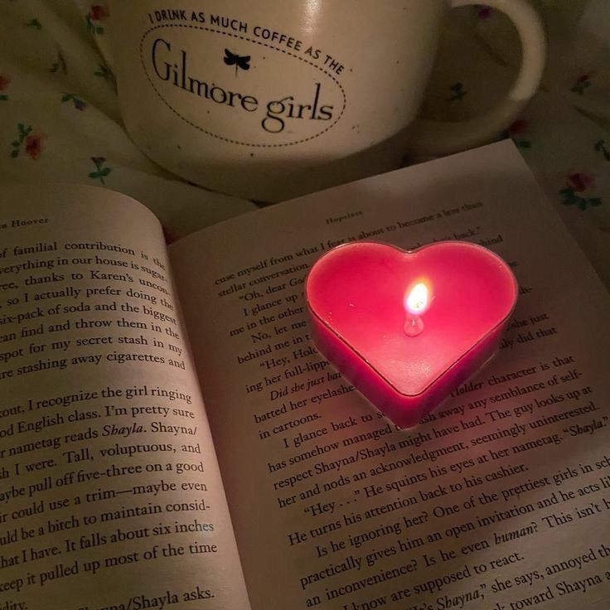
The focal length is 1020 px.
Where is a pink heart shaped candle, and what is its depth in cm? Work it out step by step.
Pixel: (409, 319)
Endpoints: (313, 329), (514, 307)
Apparent span = √((514 - 313)² + (329 - 307)²) = 202 px
Physical span ≈ 5.9 cm
Depth = focal length × physical span / apparent span = 1020 × 5.9 / 202 = 29.8 cm
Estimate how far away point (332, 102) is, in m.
0.30
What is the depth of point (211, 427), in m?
0.29
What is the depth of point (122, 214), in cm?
30.4
